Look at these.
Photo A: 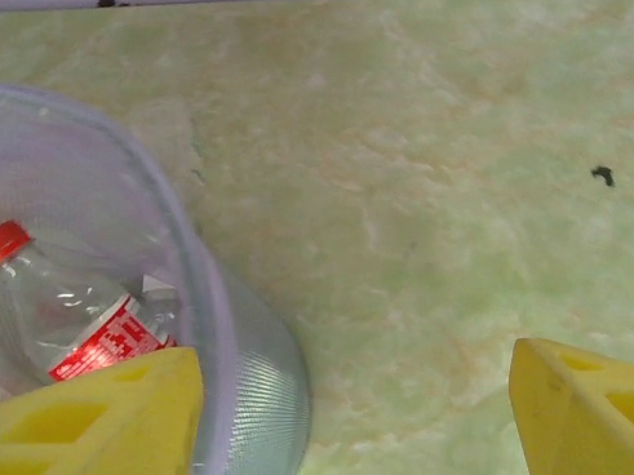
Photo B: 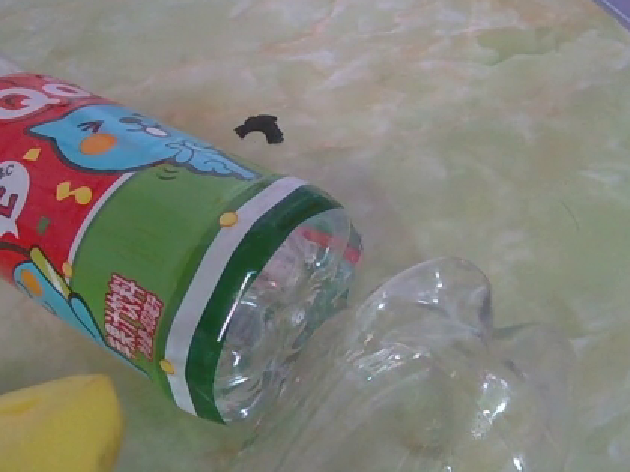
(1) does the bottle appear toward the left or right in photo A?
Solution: left
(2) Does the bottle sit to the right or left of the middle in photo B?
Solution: left
